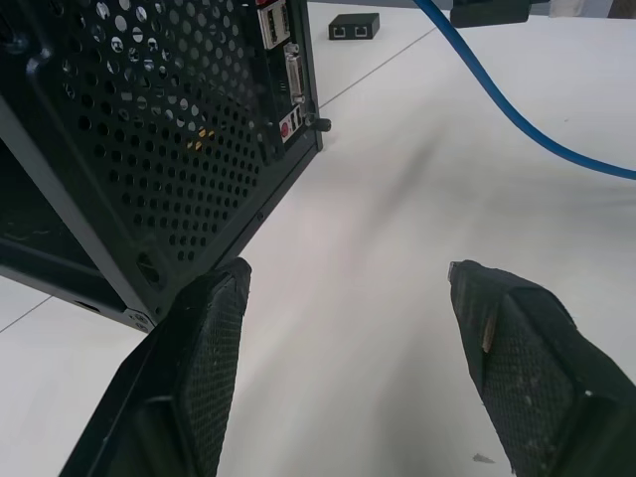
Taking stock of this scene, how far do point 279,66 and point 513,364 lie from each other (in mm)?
215

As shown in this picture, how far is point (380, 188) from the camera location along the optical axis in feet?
0.862

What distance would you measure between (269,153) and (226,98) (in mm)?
54

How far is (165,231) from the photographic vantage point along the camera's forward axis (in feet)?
0.576

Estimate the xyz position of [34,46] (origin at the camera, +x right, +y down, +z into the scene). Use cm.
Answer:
(-8.2, -5.7, 11.2)

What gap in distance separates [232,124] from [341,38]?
0.338m

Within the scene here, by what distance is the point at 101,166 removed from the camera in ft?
0.459

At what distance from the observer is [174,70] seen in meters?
0.161

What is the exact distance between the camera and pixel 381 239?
227 millimetres

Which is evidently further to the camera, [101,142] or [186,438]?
[101,142]

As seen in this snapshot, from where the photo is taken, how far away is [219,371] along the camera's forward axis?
0.076 meters

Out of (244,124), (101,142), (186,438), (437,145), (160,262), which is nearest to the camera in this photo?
(186,438)

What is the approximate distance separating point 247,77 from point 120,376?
7.11 inches

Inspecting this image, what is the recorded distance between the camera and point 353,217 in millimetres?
246

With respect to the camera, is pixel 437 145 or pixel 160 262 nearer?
pixel 160 262

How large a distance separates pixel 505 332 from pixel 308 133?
0.778ft

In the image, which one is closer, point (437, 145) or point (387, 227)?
point (387, 227)

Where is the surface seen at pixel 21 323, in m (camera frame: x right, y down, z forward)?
(-0.163, 0.045, 0.213)

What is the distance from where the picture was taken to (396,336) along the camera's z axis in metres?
0.178

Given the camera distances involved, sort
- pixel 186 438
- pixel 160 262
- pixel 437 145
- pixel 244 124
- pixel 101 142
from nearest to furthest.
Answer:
pixel 186 438, pixel 101 142, pixel 160 262, pixel 244 124, pixel 437 145

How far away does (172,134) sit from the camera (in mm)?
168

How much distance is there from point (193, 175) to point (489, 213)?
0.547ft

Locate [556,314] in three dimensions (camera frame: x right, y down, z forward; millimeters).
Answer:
(41, 13, 68)
